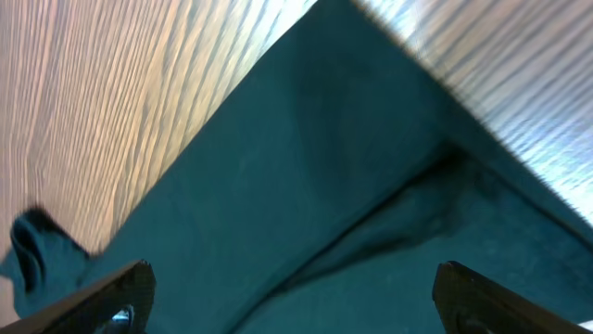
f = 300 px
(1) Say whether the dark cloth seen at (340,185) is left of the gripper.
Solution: no
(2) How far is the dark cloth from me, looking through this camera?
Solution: 20.7 cm
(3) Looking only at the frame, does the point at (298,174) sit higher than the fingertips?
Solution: yes
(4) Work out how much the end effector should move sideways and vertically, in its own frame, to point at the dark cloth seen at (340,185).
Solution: right by 3.1 cm and down by 2.7 cm
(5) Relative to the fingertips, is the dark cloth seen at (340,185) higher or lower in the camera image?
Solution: higher
